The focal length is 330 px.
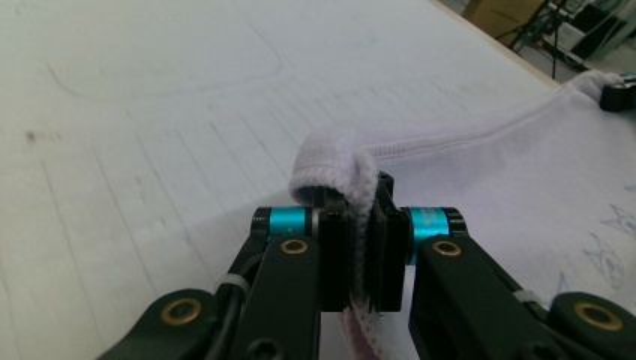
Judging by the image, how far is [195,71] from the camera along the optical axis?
0.213 meters

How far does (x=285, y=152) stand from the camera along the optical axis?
0.624 feet

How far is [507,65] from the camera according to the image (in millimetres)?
404

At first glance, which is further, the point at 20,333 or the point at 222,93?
the point at 222,93

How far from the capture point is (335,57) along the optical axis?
0.281 m

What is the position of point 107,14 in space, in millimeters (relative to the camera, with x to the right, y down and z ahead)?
(-147, -115, 224)

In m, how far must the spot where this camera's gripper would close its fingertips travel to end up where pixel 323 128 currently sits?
0.109

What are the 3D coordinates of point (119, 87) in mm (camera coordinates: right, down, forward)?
(-113, -52, 184)

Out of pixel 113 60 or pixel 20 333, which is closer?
pixel 20 333

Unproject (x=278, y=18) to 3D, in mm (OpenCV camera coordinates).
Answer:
(-37, -147, 295)

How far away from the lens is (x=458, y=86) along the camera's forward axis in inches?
12.55

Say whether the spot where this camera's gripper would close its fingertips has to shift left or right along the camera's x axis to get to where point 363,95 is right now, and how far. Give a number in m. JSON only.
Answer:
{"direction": "right", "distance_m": 0.026}

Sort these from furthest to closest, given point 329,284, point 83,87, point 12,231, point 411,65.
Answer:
point 411,65, point 83,87, point 12,231, point 329,284

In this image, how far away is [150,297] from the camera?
0.396 feet

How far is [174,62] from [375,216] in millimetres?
189

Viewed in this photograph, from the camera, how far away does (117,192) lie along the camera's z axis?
14.3 centimetres

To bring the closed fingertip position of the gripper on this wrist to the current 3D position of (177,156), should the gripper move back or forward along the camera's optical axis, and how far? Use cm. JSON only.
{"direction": "forward", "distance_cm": 5.2}

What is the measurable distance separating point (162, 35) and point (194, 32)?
0.078 feet

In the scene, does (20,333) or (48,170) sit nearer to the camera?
(20,333)

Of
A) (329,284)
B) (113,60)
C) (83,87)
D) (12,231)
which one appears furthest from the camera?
(113,60)

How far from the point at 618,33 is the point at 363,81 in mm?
3415

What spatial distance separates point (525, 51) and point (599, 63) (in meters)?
0.721

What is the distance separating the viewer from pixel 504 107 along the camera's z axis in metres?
0.320

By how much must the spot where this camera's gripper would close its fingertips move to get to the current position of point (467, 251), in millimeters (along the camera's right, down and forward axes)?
(23, 8, -43)

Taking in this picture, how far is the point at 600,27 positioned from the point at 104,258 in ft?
11.672

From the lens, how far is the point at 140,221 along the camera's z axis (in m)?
0.138
